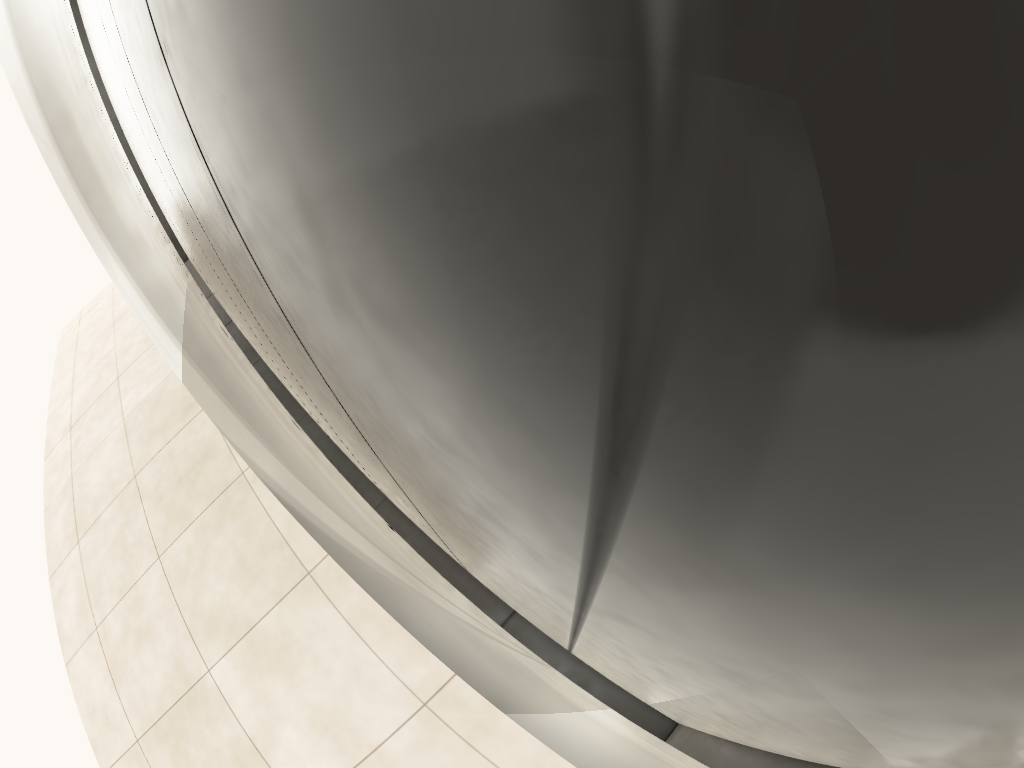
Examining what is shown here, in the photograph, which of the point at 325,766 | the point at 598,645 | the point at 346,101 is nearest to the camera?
the point at 346,101

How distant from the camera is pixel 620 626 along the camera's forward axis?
23.5 cm

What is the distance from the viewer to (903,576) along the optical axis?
5.0 centimetres

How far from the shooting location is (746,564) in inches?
3.45

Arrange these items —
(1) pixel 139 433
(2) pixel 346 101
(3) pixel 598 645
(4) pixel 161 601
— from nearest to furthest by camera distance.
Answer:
(2) pixel 346 101 → (3) pixel 598 645 → (4) pixel 161 601 → (1) pixel 139 433

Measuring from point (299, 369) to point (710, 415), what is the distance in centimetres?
54.8

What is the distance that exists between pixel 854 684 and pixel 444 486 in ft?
0.878

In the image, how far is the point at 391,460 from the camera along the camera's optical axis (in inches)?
16.19

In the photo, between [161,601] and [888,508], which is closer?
[888,508]

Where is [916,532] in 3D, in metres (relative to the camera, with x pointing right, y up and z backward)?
(0.068, -0.025, -0.044)

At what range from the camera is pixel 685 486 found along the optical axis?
0.085 metres

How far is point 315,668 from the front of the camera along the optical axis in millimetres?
764

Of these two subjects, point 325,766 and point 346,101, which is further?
point 325,766

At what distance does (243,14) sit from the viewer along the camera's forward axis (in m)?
0.070

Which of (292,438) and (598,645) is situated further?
(598,645)

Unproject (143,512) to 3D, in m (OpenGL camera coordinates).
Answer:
(-1.339, -0.467, -1.064)

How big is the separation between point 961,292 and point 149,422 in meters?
2.098

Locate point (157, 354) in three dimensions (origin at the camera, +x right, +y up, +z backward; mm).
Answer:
(-1857, 155, -1653)

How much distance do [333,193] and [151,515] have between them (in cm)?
163.7

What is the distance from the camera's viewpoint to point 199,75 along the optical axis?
11.9cm

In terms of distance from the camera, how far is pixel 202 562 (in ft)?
3.104

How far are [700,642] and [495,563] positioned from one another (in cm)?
29.1

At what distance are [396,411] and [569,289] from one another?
18.2 centimetres
